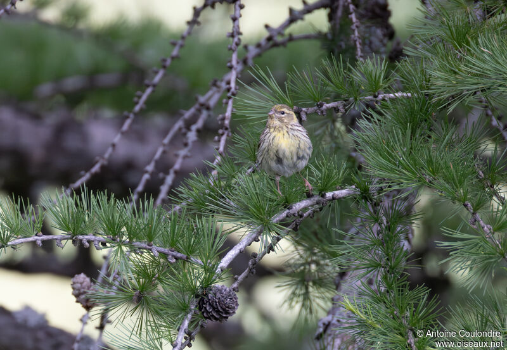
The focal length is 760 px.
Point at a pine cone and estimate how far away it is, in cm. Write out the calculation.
Location: (218, 303)
Edge pixels: (199, 310), (237, 296)
Apparent size = sqrt((237 - 199)^2 + (310 - 296)^2) = 40 px
Physical size ≈ 2.9 cm
Depth = focal length * physical size / apparent size = 760 * 2.9 / 40 = 55.1 cm
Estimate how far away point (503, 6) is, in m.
0.635
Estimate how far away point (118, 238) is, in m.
0.563
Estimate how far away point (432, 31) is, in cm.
63.3
